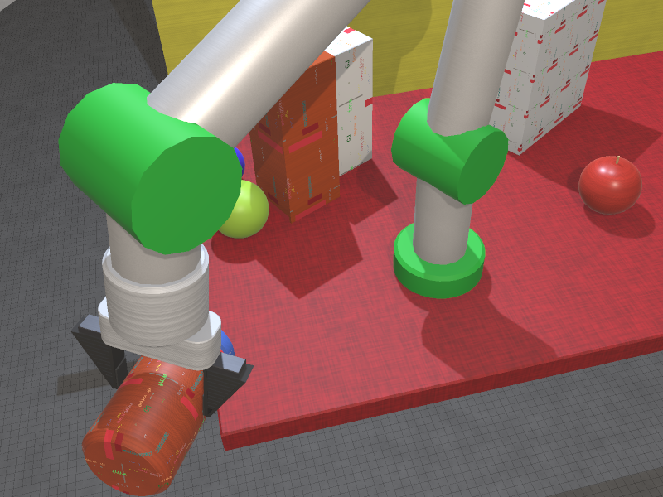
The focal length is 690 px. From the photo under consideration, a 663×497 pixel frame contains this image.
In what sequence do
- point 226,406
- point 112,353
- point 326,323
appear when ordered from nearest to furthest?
point 112,353, point 226,406, point 326,323

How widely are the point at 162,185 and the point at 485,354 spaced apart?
0.428 metres

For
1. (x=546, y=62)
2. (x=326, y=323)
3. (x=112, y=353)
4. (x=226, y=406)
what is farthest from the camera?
(x=546, y=62)

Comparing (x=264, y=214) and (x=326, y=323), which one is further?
(x=264, y=214)

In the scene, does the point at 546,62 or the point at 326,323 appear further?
the point at 546,62

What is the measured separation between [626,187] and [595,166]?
0.043 meters

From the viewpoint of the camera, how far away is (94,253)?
219.4cm

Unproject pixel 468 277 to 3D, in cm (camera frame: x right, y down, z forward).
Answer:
(14.7, 3.1, 74.0)

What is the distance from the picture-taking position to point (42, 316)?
2.009 m

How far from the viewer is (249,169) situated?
93.8 centimetres

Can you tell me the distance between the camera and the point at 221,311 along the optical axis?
0.754m

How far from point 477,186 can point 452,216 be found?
46 millimetres

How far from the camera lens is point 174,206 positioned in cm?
39.7

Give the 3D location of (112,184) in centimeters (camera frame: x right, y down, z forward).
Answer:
(-12.1, -3.6, 38.4)

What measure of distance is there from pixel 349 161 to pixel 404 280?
22.3 centimetres

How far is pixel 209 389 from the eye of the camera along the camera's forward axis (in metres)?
0.521

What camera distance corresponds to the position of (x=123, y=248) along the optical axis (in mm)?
430

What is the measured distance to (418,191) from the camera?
0.701m

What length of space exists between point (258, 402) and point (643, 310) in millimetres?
416

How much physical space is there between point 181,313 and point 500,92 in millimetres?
601

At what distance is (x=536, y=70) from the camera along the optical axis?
85.3cm

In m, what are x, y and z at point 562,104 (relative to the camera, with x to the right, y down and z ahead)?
(0.322, -0.201, 0.966)
